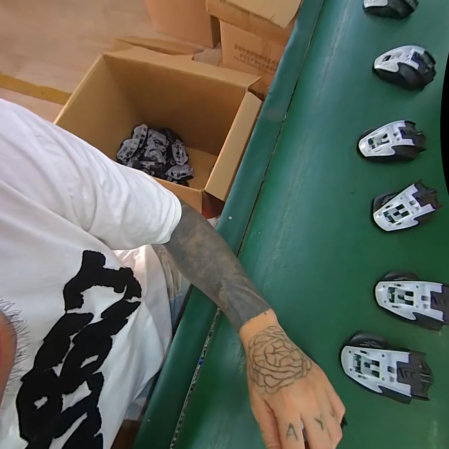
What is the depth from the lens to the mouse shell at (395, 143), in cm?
41.5
